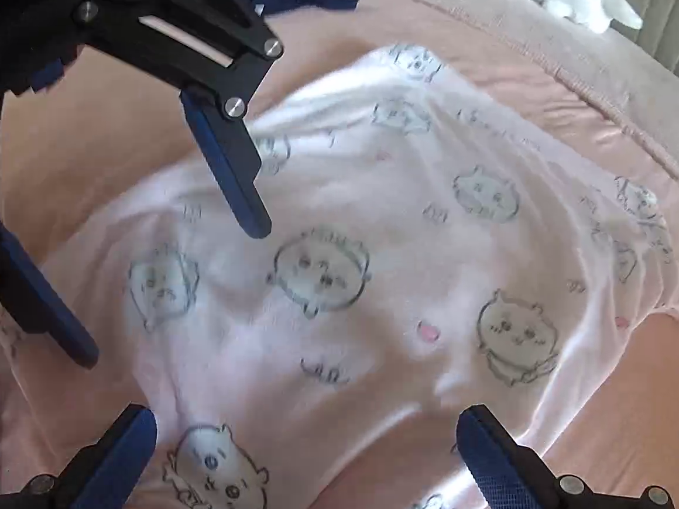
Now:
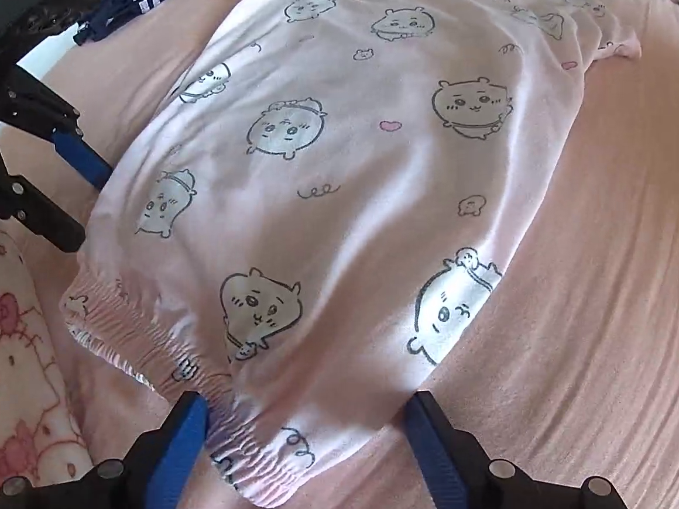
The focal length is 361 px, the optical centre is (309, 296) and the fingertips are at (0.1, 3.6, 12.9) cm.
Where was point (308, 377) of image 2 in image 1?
out of view
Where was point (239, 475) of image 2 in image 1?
out of view
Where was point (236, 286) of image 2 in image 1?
[203, 441]
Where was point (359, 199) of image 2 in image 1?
[364, 408]
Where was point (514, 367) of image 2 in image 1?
out of view
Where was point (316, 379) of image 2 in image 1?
out of view
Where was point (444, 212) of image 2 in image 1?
[439, 449]
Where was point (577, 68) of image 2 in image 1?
[628, 327]
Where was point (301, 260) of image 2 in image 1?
[280, 449]
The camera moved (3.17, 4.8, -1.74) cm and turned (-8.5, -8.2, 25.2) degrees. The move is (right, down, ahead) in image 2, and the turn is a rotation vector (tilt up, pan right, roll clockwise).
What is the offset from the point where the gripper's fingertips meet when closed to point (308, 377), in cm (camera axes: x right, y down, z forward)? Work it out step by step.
Same point in image 1: out of view, so can't triangulate
Estimated depth ≈ 12.0 cm
Right of the camera = (x - centre x) × depth / focal length = (308 - 309) × 12.0 / 361 = 0.0 cm
Down from the camera = (y - centre y) × depth / focal length = (377 - 296) × 12.0 / 361 = 2.7 cm
From the fingertips = (right, down, depth) - fingertips = (0.0, 2.7, 12.0) - (0.1, 3.6, 12.9) = (-0.1, -0.9, -0.9) cm
Would closing now pinch that exact spot? maybe
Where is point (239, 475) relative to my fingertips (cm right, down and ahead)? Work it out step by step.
Same point in image 1: out of view, so can't triangulate
Estimated depth ≈ 11.1 cm
Right of the camera ≈ -2.4 cm
Down from the camera ≈ 6.2 cm
From the fingertips = (right, down, depth) - fingertips = (-2.4, 6.2, 11.1) - (0.1, 3.6, 12.9) = (-2.5, 2.6, -1.8) cm
Would closing now pinch that exact spot? no
